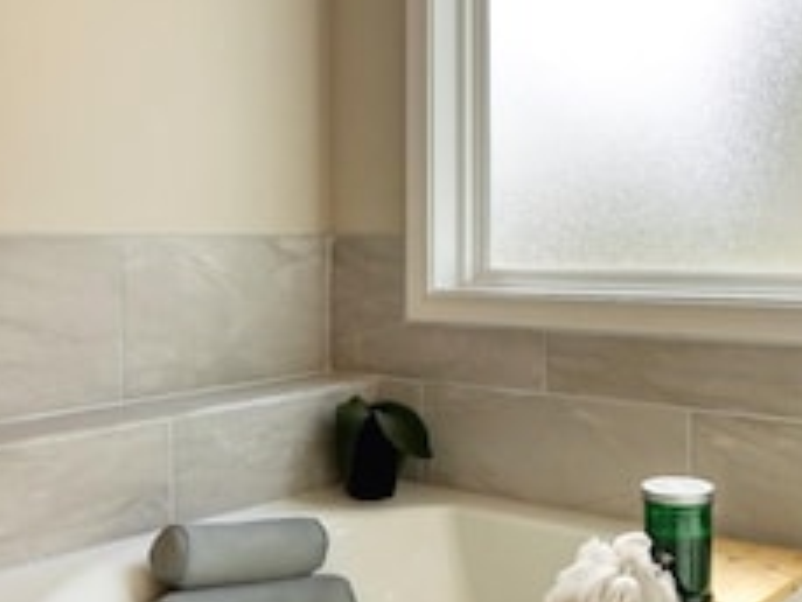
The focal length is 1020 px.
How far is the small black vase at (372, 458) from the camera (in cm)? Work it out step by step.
Endpoints: (377, 416), (361, 502)
Actual span ≈ 16.3 cm
Apparent span = √((377 - 361)² + (502 - 416)²) = 87 px
Depth = focal length × actual span / apparent span = 1020 × 16.3 / 87 = 191.1 cm
